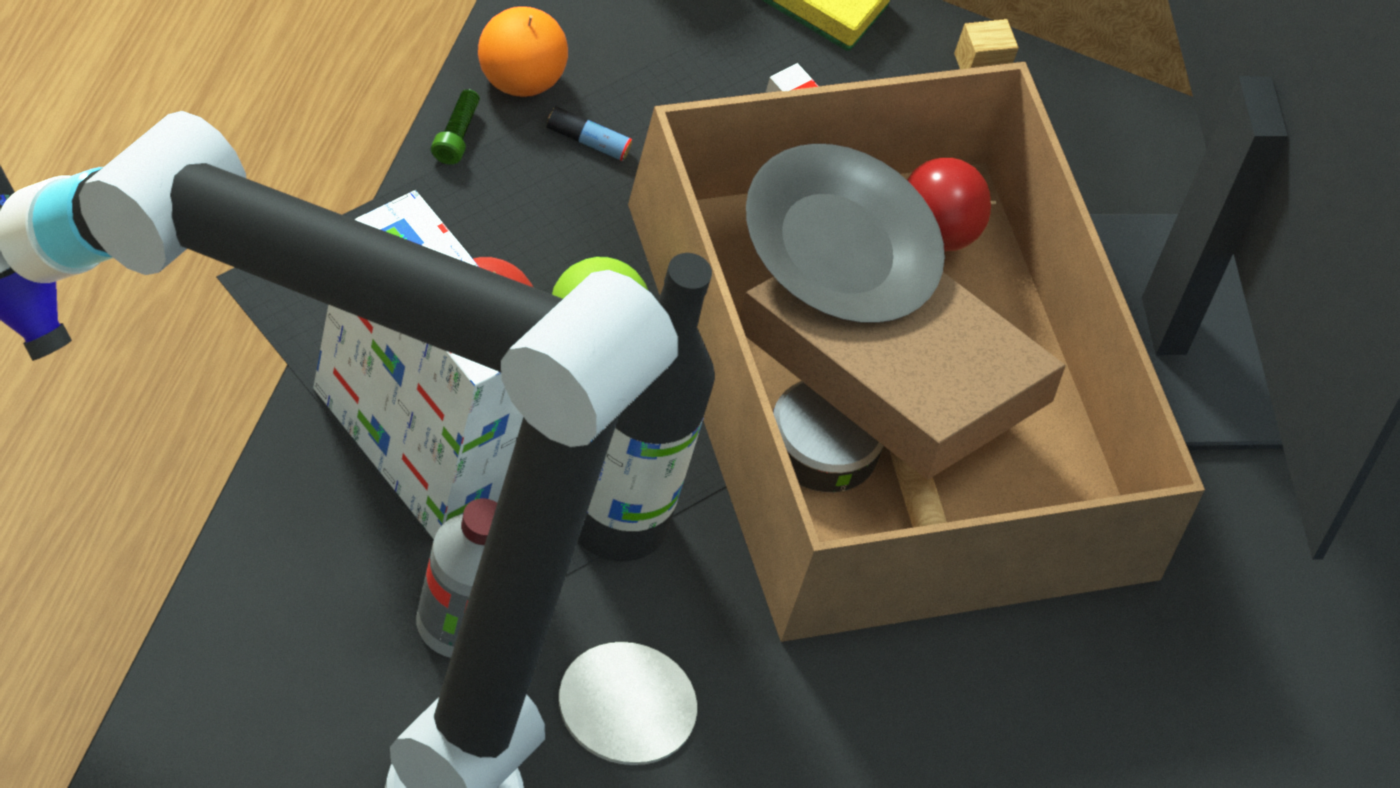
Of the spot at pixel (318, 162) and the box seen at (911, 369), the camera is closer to the box seen at (911, 369).
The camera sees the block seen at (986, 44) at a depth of 3.39 m.
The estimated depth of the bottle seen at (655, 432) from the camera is 2.96 m.
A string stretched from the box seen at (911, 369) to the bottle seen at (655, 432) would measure 0.25 m.
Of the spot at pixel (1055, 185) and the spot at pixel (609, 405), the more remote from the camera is the spot at pixel (1055, 185).
